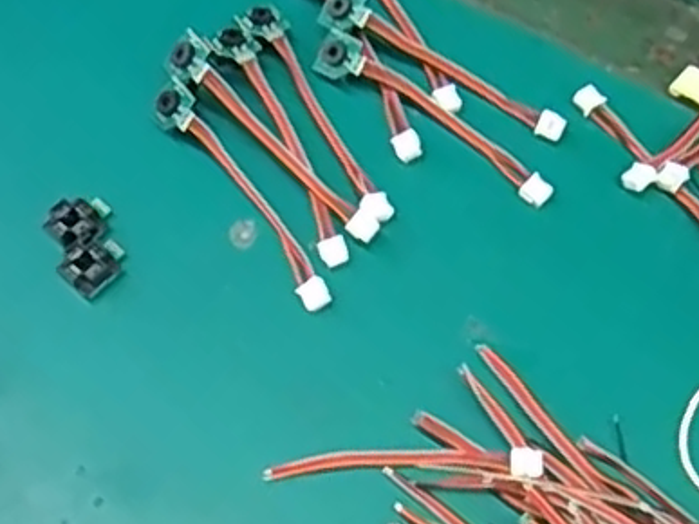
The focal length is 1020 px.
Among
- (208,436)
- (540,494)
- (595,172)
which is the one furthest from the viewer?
(595,172)

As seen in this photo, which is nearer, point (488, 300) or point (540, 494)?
point (540, 494)

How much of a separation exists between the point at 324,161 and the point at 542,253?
74mm

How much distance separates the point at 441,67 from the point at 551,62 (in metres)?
0.038

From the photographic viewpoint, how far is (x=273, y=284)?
0.305m

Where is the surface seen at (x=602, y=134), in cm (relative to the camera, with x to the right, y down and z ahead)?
(8.2, -4.1, 32.8)

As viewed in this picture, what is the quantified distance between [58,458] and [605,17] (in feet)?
0.755

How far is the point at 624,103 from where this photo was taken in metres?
0.334

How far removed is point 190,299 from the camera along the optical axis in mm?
306

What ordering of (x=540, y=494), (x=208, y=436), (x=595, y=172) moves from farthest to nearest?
(x=595, y=172) → (x=208, y=436) → (x=540, y=494)

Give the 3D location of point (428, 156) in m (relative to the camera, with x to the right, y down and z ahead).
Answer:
(0.025, -0.034, 0.325)

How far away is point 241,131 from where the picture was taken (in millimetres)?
326

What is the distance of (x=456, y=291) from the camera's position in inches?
11.91

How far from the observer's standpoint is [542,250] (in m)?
0.309

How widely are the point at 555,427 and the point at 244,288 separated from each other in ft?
0.328

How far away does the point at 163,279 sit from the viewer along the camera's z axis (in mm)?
311

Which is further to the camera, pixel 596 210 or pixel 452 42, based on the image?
pixel 452 42

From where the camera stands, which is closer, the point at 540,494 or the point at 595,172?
the point at 540,494

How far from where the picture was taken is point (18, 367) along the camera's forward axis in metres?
0.302

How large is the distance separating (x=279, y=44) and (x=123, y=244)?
3.34 inches

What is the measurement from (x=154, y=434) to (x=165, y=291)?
0.146 feet

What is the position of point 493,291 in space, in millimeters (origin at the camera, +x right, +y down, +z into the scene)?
(43, 9, 303)

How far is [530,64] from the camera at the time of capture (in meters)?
0.342
